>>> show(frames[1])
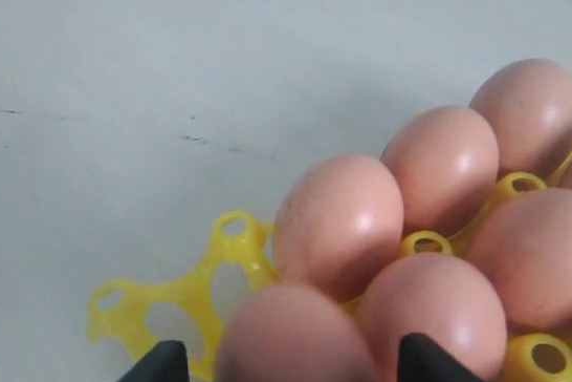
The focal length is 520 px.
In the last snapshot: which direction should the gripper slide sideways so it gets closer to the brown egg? right
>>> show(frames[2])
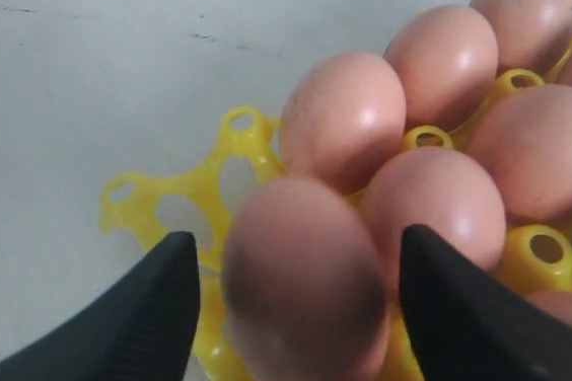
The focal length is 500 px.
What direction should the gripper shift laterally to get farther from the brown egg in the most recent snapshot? left
